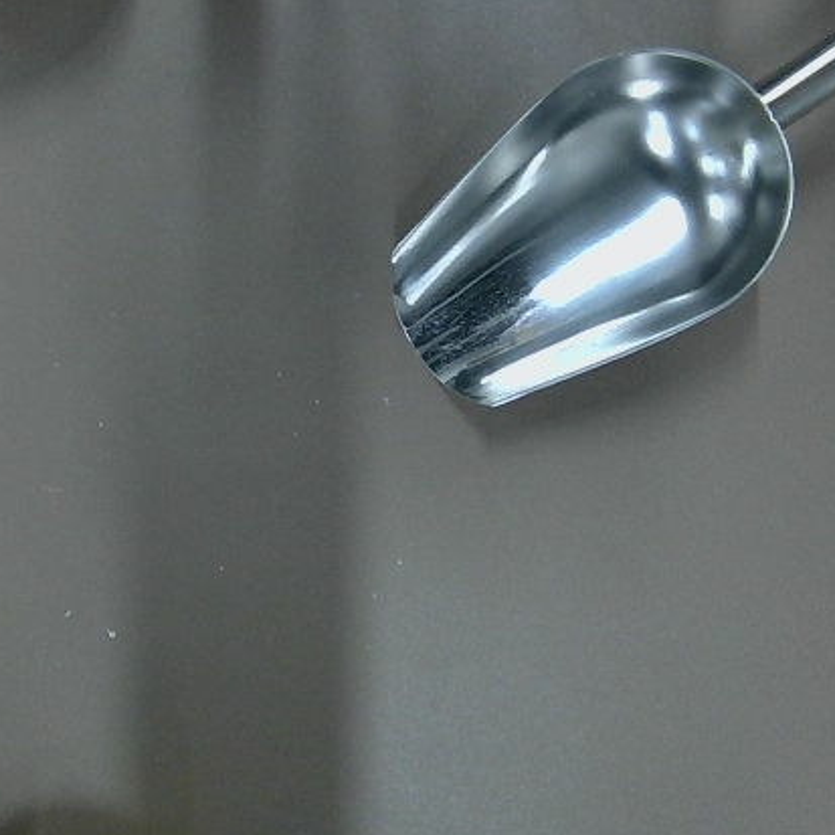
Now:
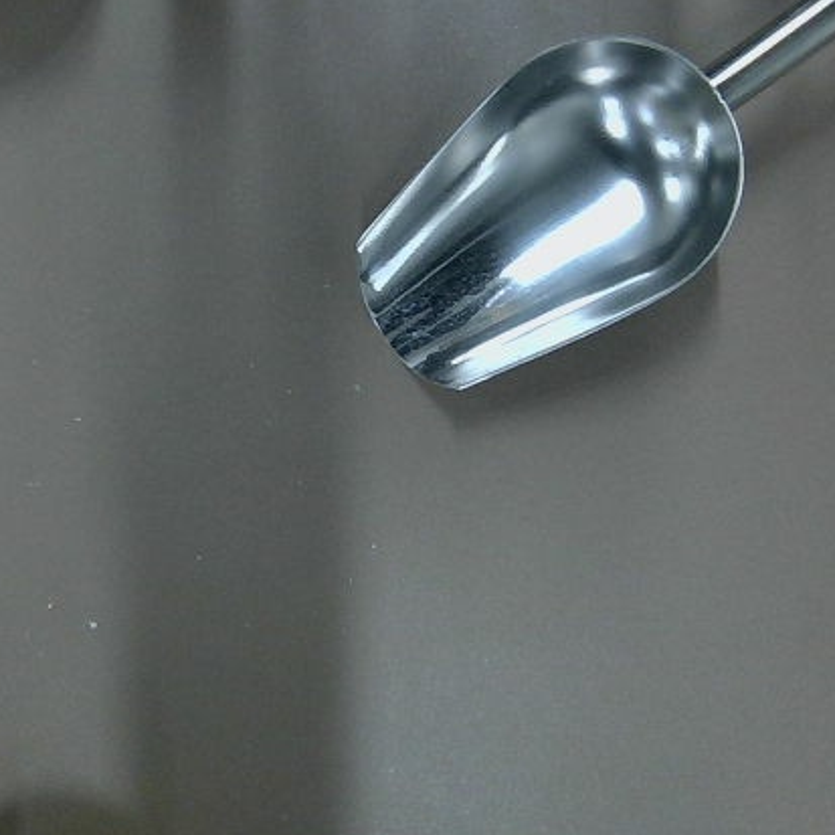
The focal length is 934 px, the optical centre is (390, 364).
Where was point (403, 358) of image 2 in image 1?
[434, 372]
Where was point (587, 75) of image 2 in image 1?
[631, 89]
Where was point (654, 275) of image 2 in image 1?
[695, 296]
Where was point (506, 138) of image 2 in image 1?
[546, 152]
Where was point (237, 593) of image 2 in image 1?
[258, 606]
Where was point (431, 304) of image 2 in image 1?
[465, 318]
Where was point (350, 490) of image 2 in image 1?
[376, 504]
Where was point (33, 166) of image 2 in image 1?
[59, 165]
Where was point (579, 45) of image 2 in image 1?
[624, 58]
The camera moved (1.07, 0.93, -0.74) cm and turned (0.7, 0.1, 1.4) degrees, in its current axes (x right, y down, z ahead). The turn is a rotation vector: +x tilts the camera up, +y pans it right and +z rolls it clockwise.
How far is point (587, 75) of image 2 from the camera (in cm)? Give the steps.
Match in image 1: (631, 89)
Lens distortion: small
Corrected for the turn = (631, 89) rotated by (-0.7, -0.1, -1.4) degrees = (622, 96)
Shift in x = 622 - 587 = 35 px
Pixels from centre = 622 - 390 = 232 px
Depth = (focal length × move right - pixels from centre × move ahead) / shift = (934 × 1.07 - 232 × (-0.74)) / 35 = (999.38 - (-171.68)) / 35 = 1171.06 / 35 = 33.5 cm
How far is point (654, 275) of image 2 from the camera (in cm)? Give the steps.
Match in image 1: (695, 296)
Lens distortion: small
Corrected for the turn = (695, 296) rotated by (-0.7, -0.1, -1.4) degrees = (691, 300)
Shift in x = 691 - 654 = 37 px
Pixels from centre = 691 - 390 = 301 px
Depth = (focal length × move right - pixels from centre × move ahead) / shift = (934 × 1.07 - 301 × (-0.74)) / 37 = (999.38 - (-222.74)) / 37 = 1222.12 / 37 = 33.0 cm
